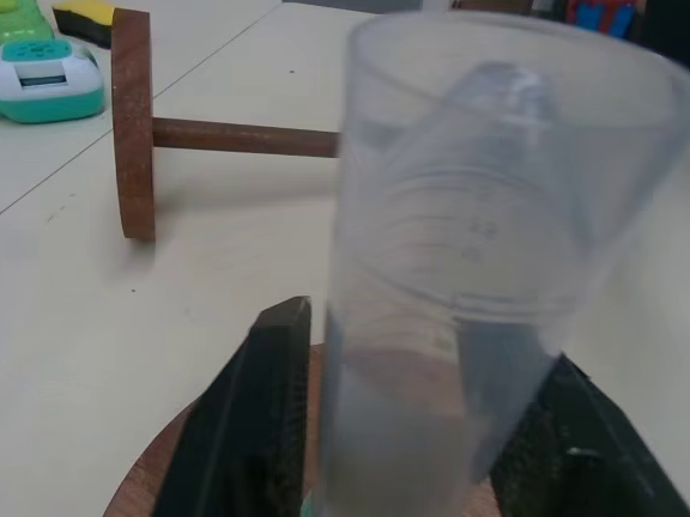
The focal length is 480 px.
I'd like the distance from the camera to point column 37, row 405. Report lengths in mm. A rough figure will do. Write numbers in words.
One hundred fifty-one millimetres
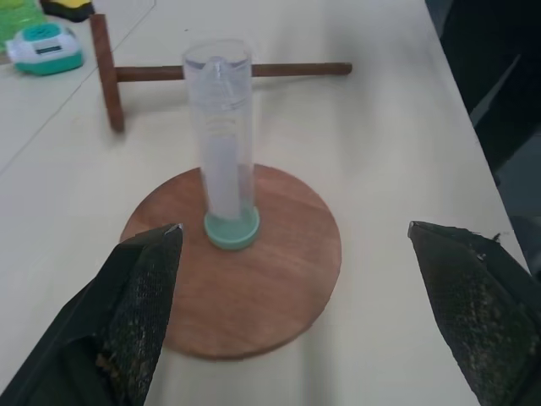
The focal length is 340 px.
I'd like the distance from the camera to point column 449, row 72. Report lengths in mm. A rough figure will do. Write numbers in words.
Three hundred seventy-four millimetres
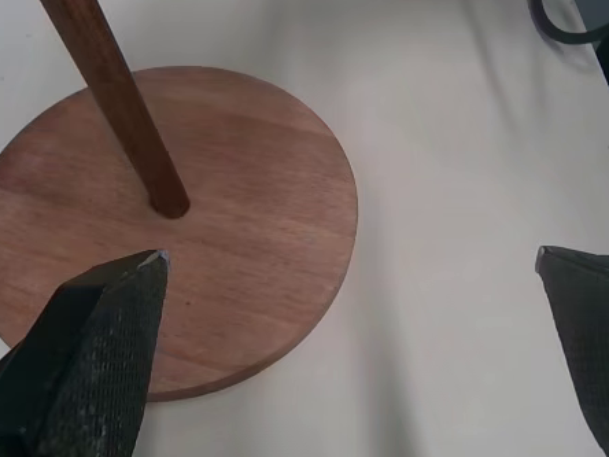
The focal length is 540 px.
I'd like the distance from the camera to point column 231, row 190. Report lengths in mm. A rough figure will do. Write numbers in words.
Two hundred six millimetres
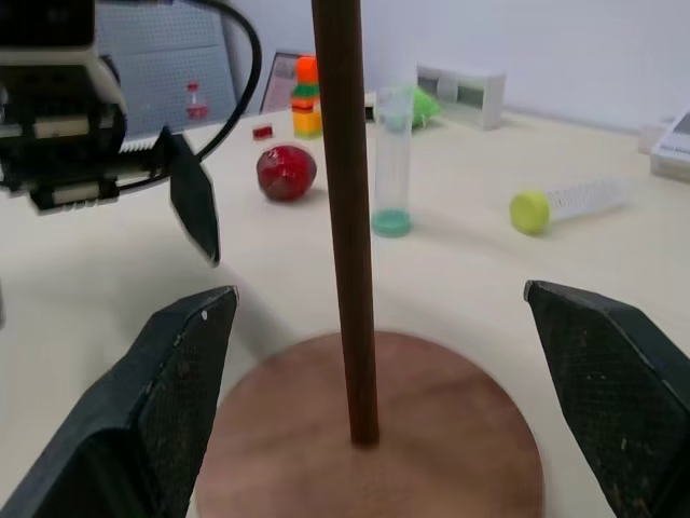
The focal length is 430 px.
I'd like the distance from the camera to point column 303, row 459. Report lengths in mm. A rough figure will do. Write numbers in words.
One hundred seventy-six millimetres
